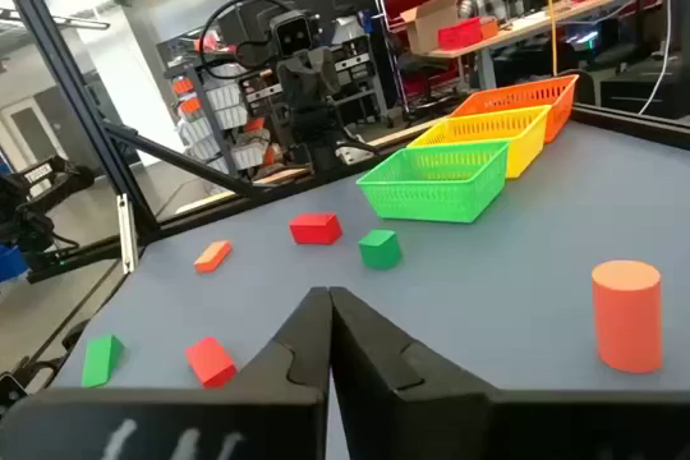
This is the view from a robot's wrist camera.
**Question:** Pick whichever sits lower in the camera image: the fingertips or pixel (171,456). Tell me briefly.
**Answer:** Pixel (171,456) is lower in the camera image.

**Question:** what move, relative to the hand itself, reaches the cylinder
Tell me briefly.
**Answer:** Roughly 16.1 centimeters right, 5.6 centimeters down and 8.5 centimeters forward.

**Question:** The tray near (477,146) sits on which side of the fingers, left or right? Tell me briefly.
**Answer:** Confirmed: right.

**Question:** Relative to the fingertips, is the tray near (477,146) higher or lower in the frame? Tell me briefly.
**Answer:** In the frame, the tray near (477,146) appears higher than the fingertips.

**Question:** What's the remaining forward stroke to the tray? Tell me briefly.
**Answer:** That'd be 38.9 centimeters.

